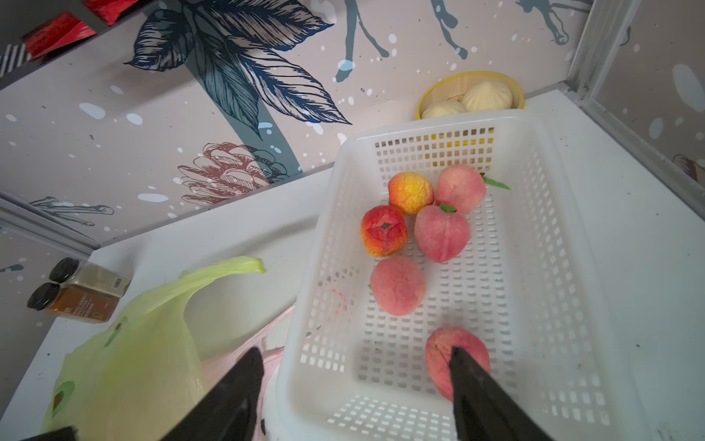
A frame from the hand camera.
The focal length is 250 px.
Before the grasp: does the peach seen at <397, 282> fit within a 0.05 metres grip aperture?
no
